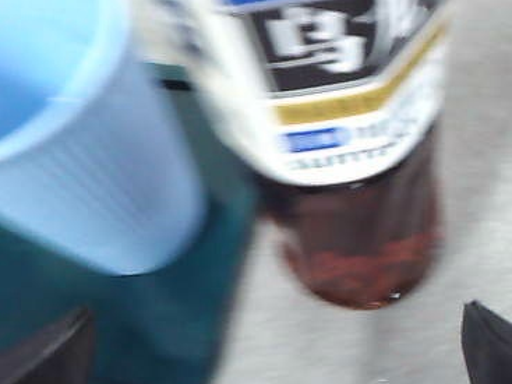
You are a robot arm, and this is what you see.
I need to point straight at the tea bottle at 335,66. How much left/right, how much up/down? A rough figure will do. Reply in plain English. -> That's 10 mm to the right and 48 mm up.
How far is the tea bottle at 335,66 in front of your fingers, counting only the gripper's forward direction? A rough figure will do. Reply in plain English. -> That'd be 16 mm.
